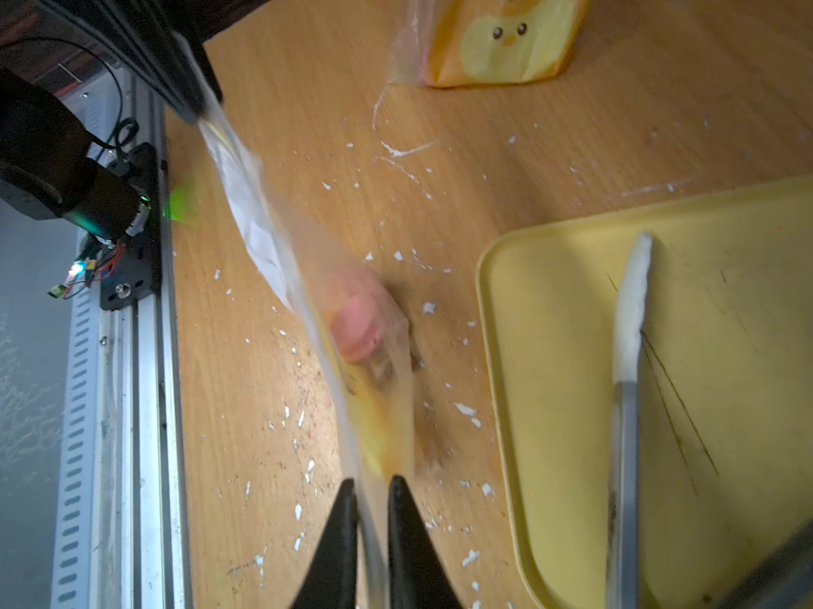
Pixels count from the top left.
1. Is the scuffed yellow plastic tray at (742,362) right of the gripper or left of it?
For the scuffed yellow plastic tray at (742,362), it's right.
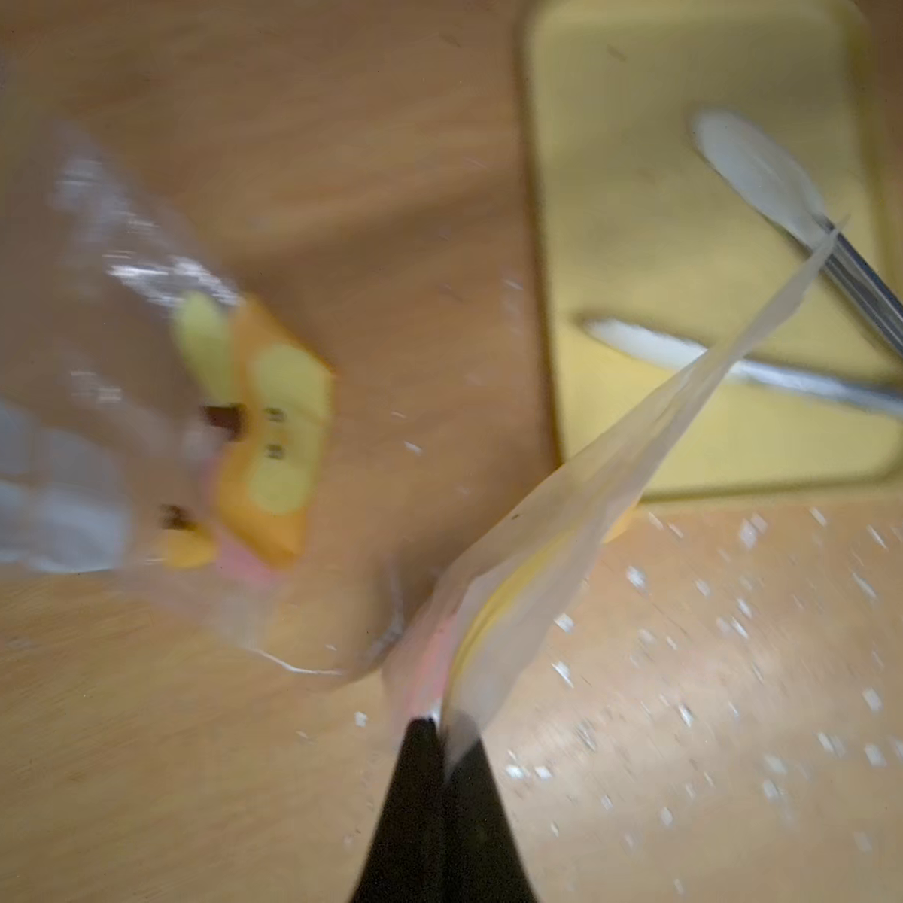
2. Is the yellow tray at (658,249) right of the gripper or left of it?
For the yellow tray at (658,249), it's right.
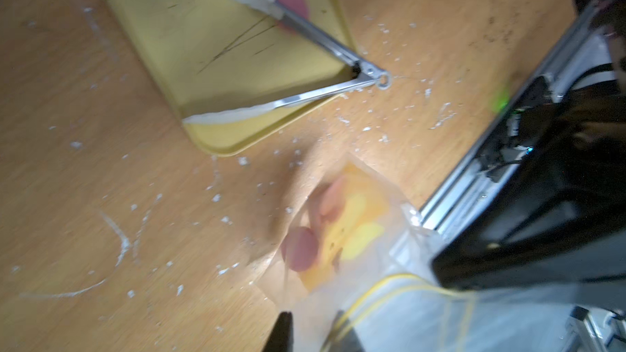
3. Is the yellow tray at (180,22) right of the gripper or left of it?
For the yellow tray at (180,22), it's left.
